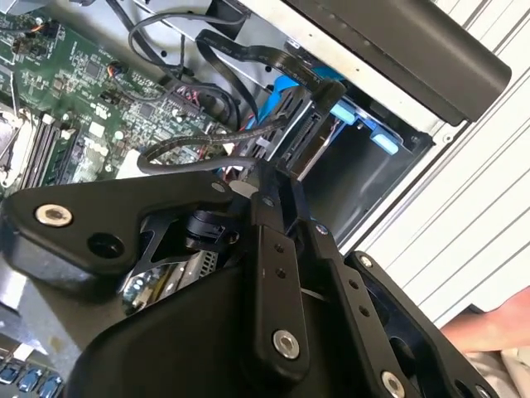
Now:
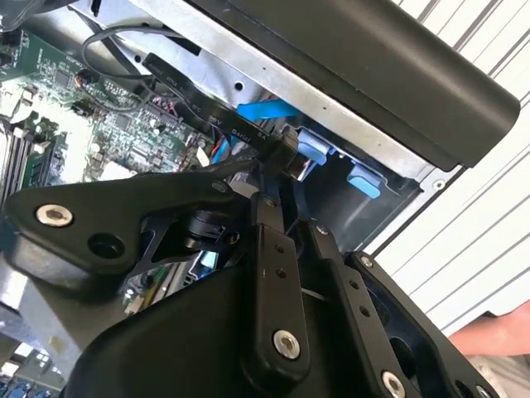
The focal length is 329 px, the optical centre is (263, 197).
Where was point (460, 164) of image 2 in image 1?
[465, 119]
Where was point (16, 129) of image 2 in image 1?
[46, 116]
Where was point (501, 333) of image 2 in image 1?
[490, 328]
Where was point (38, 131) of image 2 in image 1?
[65, 119]
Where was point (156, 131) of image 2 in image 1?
[178, 119]
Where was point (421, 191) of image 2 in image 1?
[434, 144]
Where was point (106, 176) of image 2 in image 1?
[126, 164]
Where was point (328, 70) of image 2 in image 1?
[362, 37]
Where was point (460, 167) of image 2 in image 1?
[466, 122]
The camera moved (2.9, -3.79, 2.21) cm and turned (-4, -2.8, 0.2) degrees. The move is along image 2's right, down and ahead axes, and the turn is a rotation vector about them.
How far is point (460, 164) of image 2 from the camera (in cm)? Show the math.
Same point in image 1: (465, 119)
Lens distortion: small
With the camera's turn undone = (465, 119) rotated by (4, 2.8, -0.2) degrees = (492, 91)
Parallax in y = 91 − 164 = -73 px
Pixels from centre = 91 − 197 = -106 px
Depth = (focal length × move down − pixels from centre × move ahead) ÷ parallax = (329 × (-3.79) − (-106) × 2.21) ÷ (-73) = (-1246.91 − (-234.26)) ÷ (-73) = -1012.65 ÷ (-73) = 13.9 cm
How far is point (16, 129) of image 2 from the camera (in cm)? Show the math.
Same point in image 1: (46, 116)
Lens distortion: small
With the camera's turn undone = (46, 116) rotated by (4, 2.8, -0.2) degrees = (64, 95)
Parallax in x = 64 − 16 = 48 px
Pixels from centre = 64 − 263 = -199 px
Depth = (focal length × move right − pixels from centre × move ahead) ÷ parallax = (329 × 2.9 − (-199) × 2.21) ÷ 48 = (954.1 − (-439.79)) ÷ 48 = 1393.89 ÷ 48 = 29.0 cm
